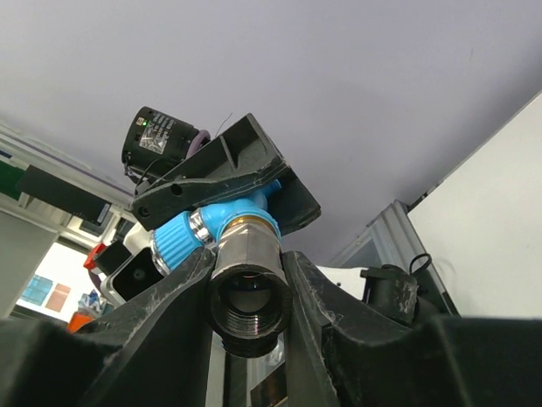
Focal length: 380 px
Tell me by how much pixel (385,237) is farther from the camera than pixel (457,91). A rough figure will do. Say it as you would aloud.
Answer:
eleven centimetres
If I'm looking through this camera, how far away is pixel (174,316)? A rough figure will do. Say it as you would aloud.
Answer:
seven centimetres
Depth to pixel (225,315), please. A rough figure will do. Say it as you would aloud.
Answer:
twelve centimetres
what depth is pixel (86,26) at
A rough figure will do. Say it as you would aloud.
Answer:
fifty-seven centimetres
